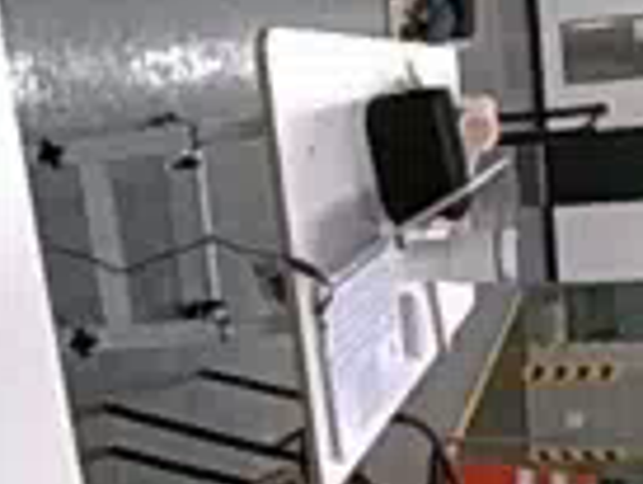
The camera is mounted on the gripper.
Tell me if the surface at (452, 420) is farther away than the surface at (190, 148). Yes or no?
Yes.
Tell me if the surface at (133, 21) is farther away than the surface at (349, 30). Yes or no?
No.
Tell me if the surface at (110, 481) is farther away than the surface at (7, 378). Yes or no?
Yes.
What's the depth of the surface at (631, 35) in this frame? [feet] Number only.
30.9
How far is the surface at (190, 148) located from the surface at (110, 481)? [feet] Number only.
3.3
